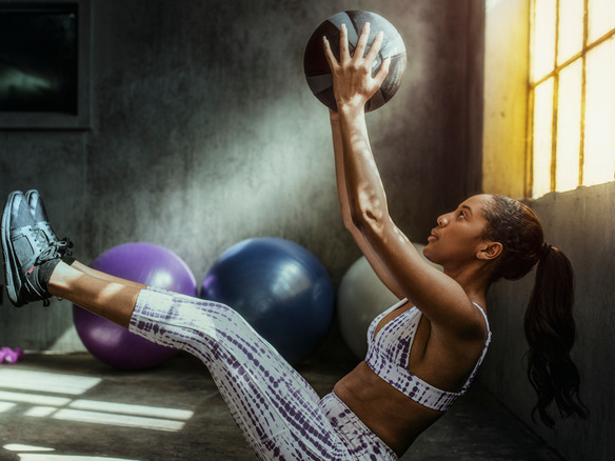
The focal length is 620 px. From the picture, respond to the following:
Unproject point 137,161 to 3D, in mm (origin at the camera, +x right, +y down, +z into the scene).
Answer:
(-1146, -465, 4129)

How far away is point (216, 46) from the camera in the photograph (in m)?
4.13

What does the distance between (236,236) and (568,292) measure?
285cm

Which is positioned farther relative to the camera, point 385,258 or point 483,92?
point 483,92

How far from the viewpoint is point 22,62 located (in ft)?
13.6

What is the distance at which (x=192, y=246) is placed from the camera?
4123 mm

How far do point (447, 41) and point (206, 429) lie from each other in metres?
2.95

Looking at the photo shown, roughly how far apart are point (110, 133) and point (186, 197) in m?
0.68

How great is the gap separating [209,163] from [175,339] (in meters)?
2.83

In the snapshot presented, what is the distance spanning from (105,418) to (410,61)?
289 cm

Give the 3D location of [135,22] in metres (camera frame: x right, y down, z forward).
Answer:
(-1.16, -1.40, 4.12)

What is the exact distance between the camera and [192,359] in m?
3.92

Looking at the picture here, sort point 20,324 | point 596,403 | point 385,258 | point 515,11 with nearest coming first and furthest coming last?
point 385,258
point 596,403
point 515,11
point 20,324

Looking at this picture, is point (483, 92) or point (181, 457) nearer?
point (181, 457)

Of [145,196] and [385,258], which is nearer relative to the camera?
[385,258]

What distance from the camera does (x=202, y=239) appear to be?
4126 mm

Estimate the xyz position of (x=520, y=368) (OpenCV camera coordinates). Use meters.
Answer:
(0.96, 0.62, 2.81)

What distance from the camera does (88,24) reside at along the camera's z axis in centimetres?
409

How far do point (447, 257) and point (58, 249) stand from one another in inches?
41.0

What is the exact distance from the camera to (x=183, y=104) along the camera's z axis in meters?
4.13

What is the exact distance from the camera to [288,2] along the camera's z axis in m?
4.12

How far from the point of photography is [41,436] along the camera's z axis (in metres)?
2.35

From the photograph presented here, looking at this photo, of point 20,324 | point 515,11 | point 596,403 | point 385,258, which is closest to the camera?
point 385,258
